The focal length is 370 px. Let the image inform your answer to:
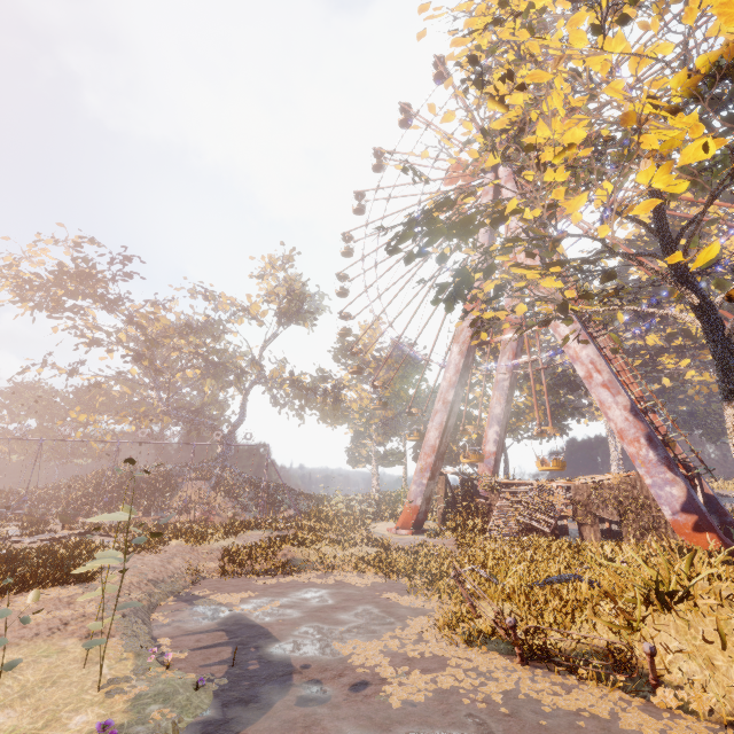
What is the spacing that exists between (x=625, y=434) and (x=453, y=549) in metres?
9.74

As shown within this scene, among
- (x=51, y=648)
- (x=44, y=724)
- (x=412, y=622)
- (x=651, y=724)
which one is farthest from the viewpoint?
(x=412, y=622)

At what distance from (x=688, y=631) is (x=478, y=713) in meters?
3.86

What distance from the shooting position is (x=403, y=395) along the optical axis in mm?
58906

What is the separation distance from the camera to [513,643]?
6.67 meters

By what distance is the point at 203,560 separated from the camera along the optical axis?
14547 millimetres

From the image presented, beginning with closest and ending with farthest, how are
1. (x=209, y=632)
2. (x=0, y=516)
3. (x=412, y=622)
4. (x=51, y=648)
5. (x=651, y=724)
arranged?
1. (x=651, y=724)
2. (x=51, y=648)
3. (x=209, y=632)
4. (x=412, y=622)
5. (x=0, y=516)

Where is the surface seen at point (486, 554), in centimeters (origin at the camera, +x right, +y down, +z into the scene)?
(507, 794, 1554)

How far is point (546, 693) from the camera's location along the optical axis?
588cm

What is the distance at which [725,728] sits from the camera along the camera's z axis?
5.07 meters

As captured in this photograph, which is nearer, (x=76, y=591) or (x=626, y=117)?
(x=626, y=117)

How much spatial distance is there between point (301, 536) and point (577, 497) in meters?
14.6

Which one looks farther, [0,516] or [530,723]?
[0,516]

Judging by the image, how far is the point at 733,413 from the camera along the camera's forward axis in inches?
310

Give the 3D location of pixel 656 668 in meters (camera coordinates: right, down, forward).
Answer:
(4.71, 4.89, 5.96)

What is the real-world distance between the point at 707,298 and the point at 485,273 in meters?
5.11

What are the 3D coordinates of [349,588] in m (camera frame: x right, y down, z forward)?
(-0.57, 7.15, 11.82)

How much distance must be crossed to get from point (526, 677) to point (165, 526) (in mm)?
24745

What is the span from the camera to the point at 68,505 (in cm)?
3322

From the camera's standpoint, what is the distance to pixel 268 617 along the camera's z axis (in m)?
9.04

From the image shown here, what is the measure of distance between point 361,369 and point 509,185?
21.0 meters

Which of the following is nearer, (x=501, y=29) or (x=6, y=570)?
(x=6, y=570)

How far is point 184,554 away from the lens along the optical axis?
47.4 ft
